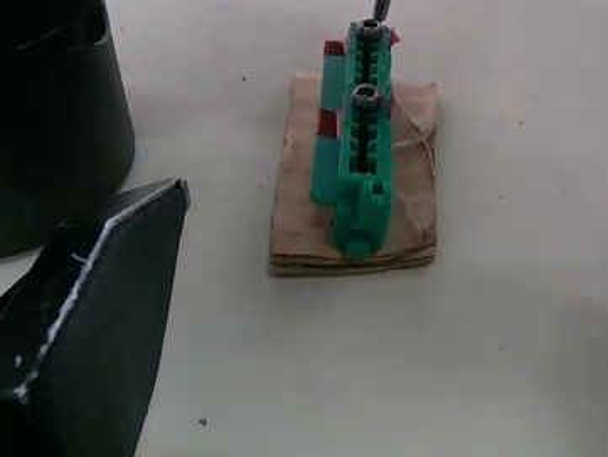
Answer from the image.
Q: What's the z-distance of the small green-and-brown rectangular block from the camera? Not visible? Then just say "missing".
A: It's roughly 11.0 cm from the lens.
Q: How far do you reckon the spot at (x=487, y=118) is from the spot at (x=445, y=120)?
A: Best guess: 0.9 cm.
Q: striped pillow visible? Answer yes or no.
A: No
